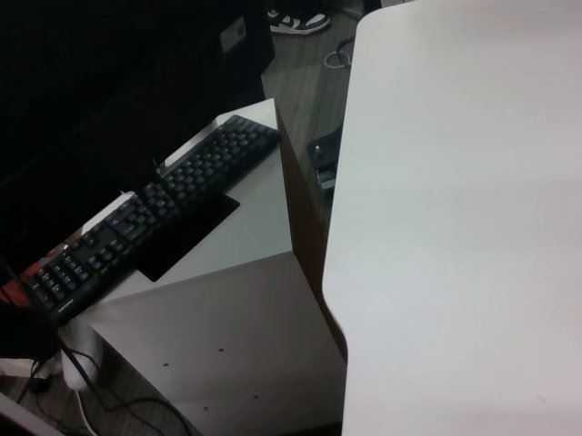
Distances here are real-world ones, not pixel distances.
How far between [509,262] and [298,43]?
1.889m

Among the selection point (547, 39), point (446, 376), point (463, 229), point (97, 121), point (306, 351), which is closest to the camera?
point (446, 376)

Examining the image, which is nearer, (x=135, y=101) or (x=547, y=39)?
(x=547, y=39)

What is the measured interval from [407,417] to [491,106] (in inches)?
10.66

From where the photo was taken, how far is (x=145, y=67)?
659 mm

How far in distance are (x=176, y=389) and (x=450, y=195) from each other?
2.321 ft

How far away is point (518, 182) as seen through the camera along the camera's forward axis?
40.1 cm

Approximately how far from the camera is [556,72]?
463mm

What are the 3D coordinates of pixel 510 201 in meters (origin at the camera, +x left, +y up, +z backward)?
(-0.151, 0.014, -0.392)

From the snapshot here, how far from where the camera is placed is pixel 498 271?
35.8 cm

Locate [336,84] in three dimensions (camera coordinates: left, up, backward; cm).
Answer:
(-13.6, 46.0, -184.6)

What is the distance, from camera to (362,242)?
1.343 feet

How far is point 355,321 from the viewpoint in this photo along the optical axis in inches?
14.50

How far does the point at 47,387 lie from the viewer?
1.465 meters

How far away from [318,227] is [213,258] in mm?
344

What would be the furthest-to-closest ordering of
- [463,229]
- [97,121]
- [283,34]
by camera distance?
[283,34] > [97,121] > [463,229]

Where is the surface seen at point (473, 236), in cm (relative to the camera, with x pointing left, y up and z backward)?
(-12.2, -1.1, -38.2)

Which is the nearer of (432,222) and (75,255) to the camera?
(432,222)

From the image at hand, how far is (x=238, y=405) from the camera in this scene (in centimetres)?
102.9

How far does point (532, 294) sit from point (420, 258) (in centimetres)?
7.5

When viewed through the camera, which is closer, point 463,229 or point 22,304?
point 463,229

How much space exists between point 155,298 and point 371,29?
44.6 centimetres

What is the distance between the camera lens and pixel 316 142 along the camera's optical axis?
155.5 centimetres
